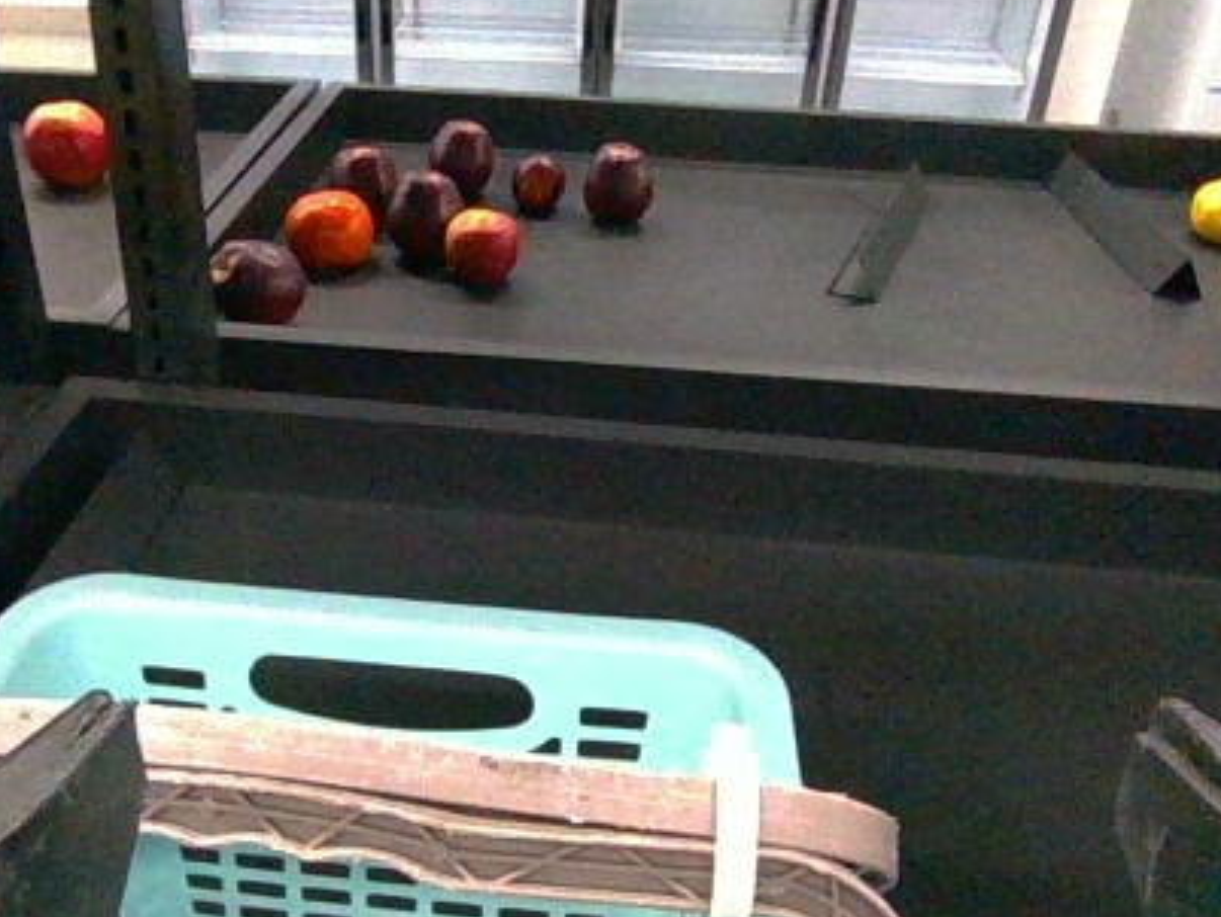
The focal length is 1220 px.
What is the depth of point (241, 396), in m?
0.85
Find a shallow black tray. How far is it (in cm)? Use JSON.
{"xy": [842, 538], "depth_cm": 82.4}
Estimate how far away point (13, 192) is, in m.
0.87
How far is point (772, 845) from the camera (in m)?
0.23
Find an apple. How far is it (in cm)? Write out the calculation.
Position in the image: (487, 241)
Edge pixels: (473, 282), (491, 211)
Size in the image = sqrt((491 - 473)^2 + (282 - 211)^2) = 73 px
True size: about 7.1 cm
Distance = focal length * true size / size in the image = 1220 * 7.1 / 73 = 118.7 cm
